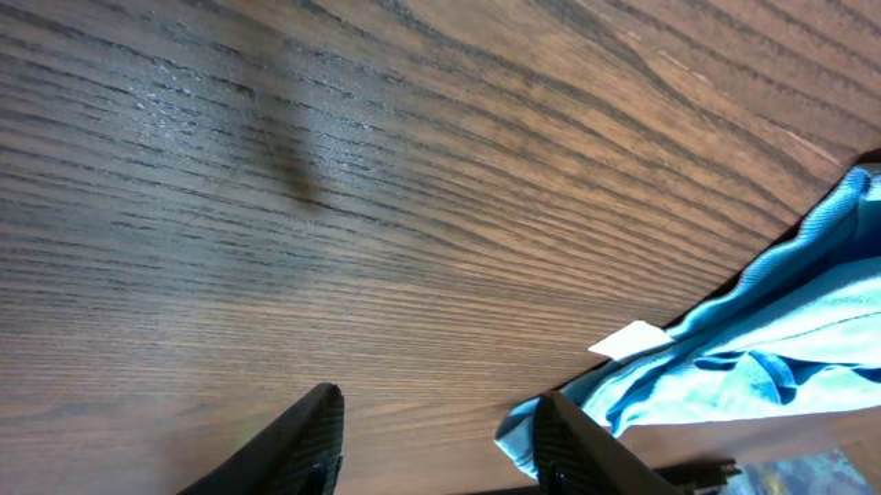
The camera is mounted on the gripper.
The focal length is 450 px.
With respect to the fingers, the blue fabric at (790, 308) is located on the right.
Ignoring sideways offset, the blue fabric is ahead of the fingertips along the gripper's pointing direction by 6.5 cm.
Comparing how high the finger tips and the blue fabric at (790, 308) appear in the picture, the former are lower.
